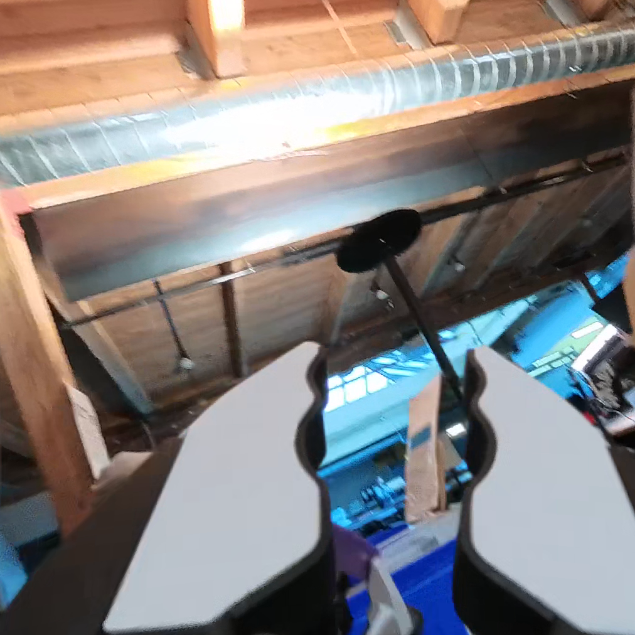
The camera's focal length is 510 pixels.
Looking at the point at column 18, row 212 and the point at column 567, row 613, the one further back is the point at column 18, row 212.
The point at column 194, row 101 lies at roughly 237 cm from the camera.
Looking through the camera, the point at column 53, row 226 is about 269 cm away.
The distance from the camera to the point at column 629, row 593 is 6 cm.
